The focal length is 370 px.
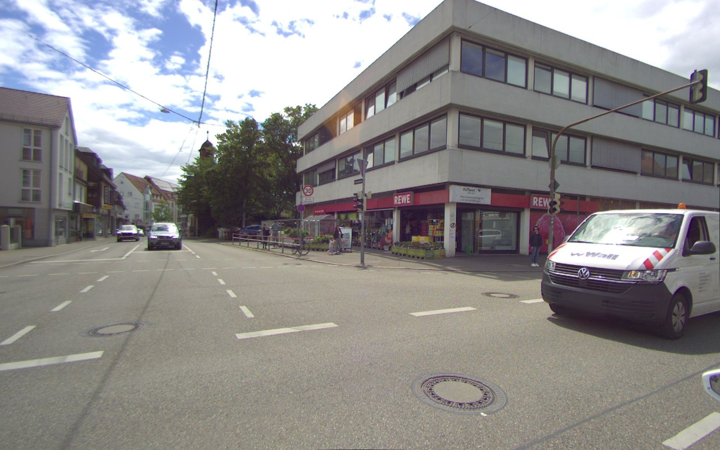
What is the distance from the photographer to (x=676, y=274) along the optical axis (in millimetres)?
5455

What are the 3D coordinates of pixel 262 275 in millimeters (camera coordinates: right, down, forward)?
(-2987, 1370, 11015)

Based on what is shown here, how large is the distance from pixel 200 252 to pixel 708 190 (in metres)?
36.6

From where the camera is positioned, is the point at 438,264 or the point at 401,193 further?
the point at 401,193

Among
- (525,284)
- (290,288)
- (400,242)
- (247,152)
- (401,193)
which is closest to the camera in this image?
(290,288)

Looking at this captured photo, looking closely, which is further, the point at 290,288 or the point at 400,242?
the point at 400,242

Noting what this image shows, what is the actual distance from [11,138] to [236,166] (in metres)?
20.2

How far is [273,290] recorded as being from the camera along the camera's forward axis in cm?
845

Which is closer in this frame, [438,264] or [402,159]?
[438,264]

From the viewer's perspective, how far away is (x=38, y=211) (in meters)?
25.0

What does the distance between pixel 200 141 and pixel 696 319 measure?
6697 centimetres

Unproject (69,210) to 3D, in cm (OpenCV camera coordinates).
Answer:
(-2502, -141, 3151)

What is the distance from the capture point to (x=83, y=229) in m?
39.1

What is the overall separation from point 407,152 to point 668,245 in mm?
18147

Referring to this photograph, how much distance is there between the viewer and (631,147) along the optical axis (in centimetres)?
2487

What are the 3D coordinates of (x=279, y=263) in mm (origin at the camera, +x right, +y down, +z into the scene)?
(-3322, 1352, 14765)

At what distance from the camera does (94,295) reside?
756cm

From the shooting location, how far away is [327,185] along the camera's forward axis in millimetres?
32644

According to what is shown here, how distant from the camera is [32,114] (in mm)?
24888

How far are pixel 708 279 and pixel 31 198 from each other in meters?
33.9

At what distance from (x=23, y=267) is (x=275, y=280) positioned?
872 centimetres

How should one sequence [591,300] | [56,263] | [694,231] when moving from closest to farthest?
[591,300]
[694,231]
[56,263]

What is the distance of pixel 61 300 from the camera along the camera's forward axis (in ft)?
22.8
